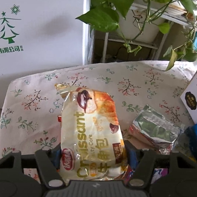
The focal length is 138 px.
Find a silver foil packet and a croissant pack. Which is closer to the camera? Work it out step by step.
Silver foil packet: at (155, 128), depth ≈ 19.7 cm
Croissant pack: at (92, 130), depth ≈ 12.4 cm
Depths: 12.4 < 19.7
Closer to the camera: croissant pack
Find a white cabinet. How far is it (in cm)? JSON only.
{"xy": [24, 23], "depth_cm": 22.2}
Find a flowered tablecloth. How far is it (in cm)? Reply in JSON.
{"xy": [38, 100], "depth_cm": 25.1}
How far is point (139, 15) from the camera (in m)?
0.233
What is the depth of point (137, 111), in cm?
24.9
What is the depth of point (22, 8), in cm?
19.2
